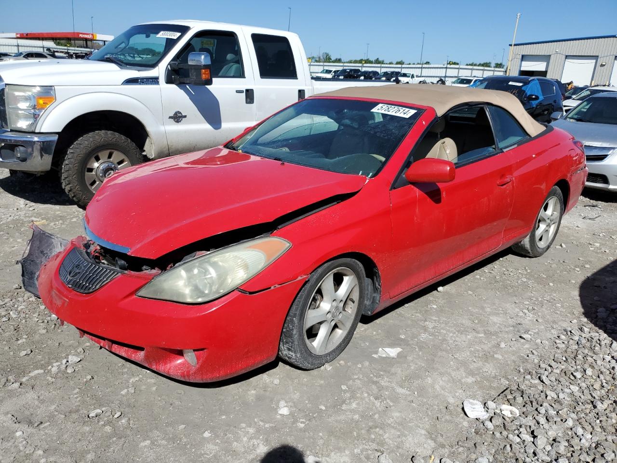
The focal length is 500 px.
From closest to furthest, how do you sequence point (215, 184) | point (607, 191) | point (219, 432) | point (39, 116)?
point (219, 432), point (215, 184), point (39, 116), point (607, 191)

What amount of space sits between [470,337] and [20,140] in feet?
15.6

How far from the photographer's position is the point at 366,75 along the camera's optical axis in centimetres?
2750

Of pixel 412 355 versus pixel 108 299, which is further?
pixel 412 355

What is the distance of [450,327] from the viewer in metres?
3.62

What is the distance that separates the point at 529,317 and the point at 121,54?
556cm

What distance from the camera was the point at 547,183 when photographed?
447cm

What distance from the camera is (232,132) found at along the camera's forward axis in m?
6.53

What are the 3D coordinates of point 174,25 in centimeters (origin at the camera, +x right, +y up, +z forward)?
(-168, 258, 625)

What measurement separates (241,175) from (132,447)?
1642 millimetres

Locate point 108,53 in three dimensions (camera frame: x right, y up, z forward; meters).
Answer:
(-2.57, 2.29, 6.40)

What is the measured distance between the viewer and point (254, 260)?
2.49 m

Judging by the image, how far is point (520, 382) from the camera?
299cm

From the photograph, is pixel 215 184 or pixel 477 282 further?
pixel 477 282

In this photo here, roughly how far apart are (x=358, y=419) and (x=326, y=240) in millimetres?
953

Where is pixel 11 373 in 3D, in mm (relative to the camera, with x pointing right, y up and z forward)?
(-1674, -798, 2812)

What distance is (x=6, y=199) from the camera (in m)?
6.05

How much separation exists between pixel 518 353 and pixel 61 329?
302 cm

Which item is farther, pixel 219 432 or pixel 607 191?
pixel 607 191

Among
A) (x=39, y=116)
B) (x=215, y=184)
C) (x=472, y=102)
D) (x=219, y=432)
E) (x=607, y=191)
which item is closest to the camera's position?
(x=219, y=432)

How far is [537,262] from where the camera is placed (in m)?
4.97

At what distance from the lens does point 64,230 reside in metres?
5.14

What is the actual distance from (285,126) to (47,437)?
108 inches
